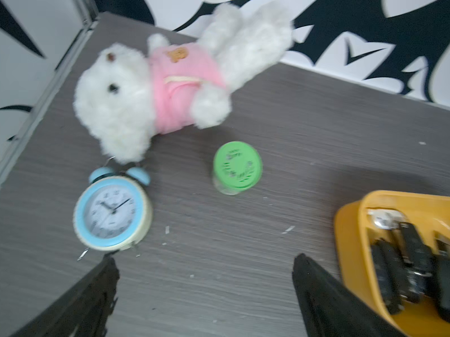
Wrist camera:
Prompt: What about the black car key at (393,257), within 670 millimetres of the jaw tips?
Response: yes

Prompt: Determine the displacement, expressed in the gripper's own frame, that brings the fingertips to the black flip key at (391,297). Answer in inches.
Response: 10.0 inches to the right; 7.1 inches down; 3.5 inches forward.

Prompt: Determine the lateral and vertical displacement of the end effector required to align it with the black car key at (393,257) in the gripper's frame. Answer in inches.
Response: 11.0 inches to the right; 6.0 inches down.

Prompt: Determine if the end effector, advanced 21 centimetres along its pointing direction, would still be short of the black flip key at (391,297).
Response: no

